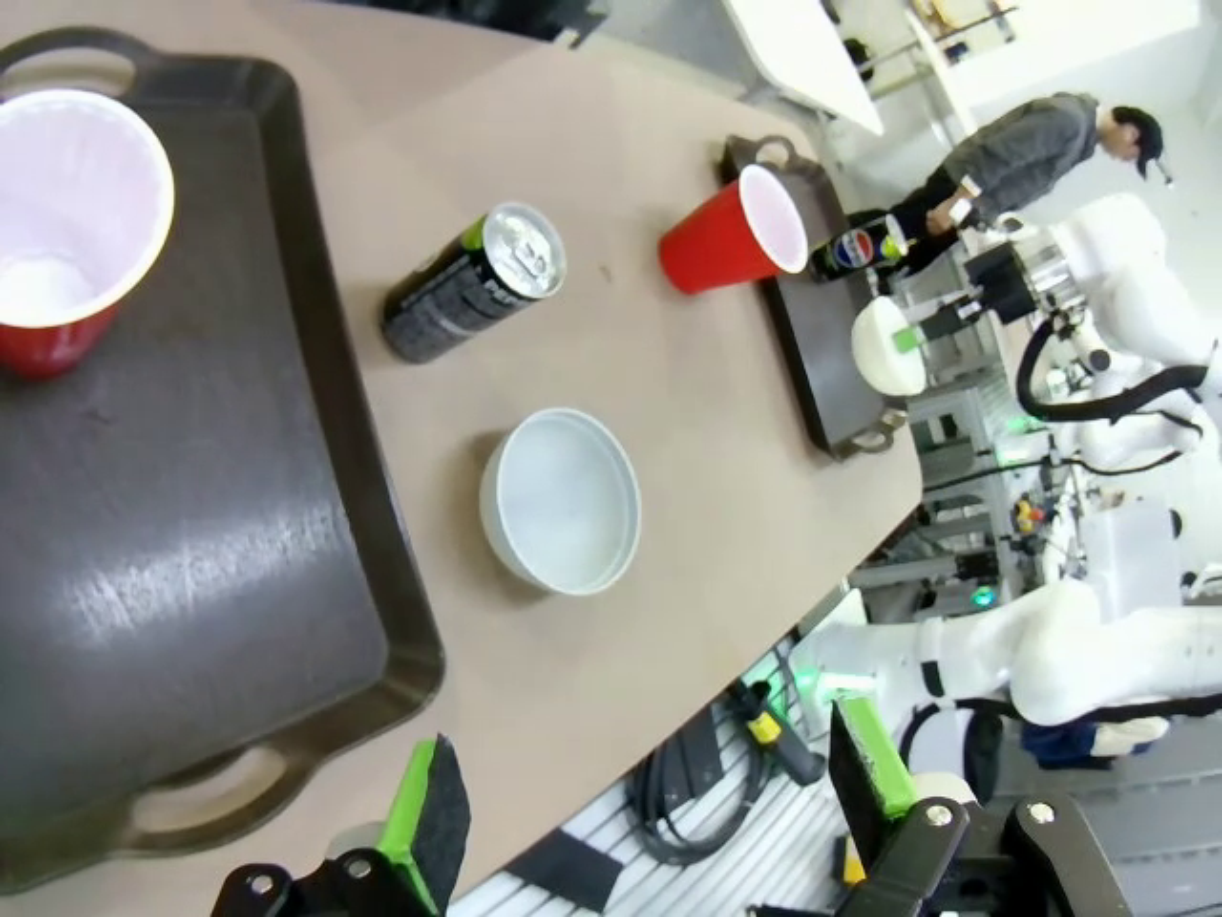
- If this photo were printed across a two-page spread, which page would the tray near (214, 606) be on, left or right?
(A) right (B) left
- (B) left
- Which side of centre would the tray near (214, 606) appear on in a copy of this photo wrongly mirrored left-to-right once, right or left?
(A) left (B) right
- (B) right
